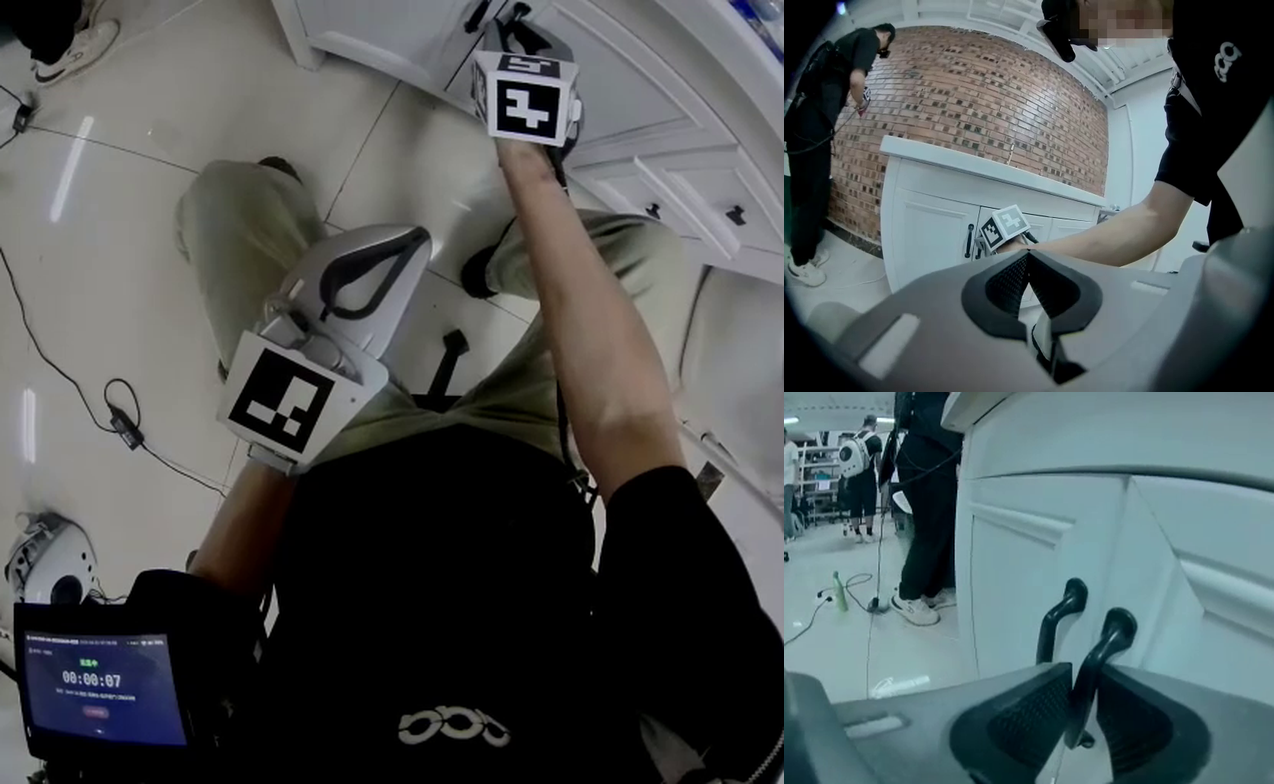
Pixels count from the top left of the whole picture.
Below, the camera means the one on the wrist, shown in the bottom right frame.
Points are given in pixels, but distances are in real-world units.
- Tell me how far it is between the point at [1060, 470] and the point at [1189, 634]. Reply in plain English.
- Looks like 119 millimeters.
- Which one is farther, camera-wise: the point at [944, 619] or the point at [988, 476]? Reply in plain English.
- I think the point at [944, 619].
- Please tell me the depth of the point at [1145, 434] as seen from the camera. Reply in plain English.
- Depth: 58 millimeters.
